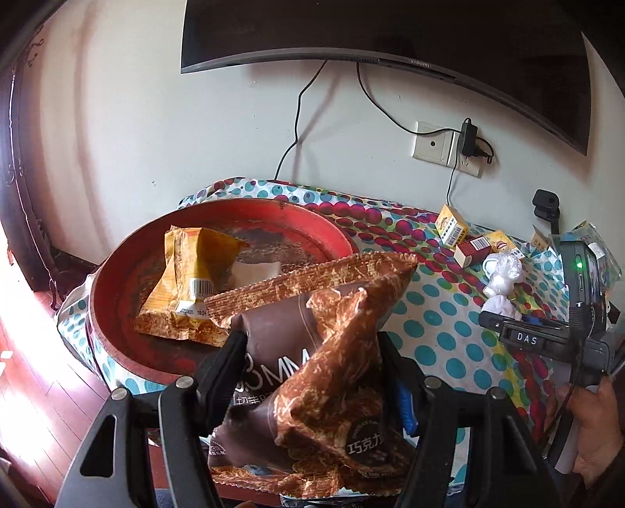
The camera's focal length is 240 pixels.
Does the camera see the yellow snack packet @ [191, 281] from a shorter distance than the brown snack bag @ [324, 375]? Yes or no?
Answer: No
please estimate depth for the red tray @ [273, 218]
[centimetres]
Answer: 38.8
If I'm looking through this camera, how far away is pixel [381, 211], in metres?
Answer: 0.415
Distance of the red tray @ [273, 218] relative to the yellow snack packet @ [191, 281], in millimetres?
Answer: 223
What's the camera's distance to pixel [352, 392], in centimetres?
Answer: 8.1
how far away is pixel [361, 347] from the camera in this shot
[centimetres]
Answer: 8.7
